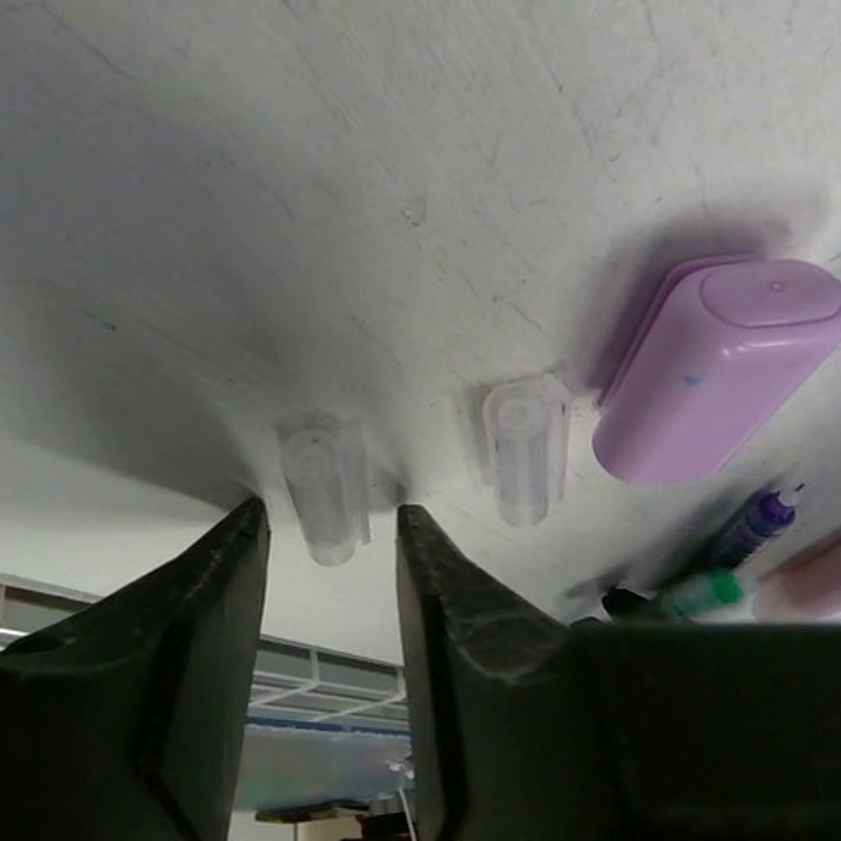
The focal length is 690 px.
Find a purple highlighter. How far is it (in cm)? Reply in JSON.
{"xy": [713, 368], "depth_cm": 8.9}
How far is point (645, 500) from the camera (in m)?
0.166
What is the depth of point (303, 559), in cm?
17.5
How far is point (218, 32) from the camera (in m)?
0.063
